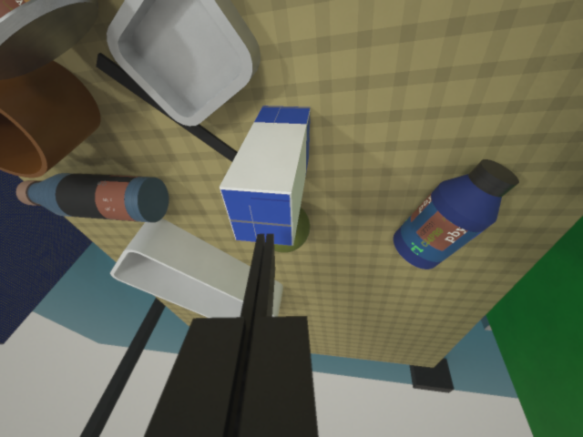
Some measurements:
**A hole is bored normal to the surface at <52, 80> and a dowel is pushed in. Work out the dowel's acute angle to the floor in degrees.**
4

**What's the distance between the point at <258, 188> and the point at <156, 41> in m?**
0.144

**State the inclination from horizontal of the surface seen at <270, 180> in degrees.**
90

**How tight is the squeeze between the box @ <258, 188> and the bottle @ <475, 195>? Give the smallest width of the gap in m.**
0.115

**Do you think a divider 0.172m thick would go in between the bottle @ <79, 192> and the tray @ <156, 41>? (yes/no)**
No

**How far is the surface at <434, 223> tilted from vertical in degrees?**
38

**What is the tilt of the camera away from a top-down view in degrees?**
47

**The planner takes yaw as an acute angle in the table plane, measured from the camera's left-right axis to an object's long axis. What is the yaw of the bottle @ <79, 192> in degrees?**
3

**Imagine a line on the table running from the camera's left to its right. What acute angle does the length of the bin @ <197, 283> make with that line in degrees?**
41

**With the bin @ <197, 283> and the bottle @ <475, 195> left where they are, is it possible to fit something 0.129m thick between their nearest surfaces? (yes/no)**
Yes

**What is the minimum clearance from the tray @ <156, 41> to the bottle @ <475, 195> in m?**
0.178

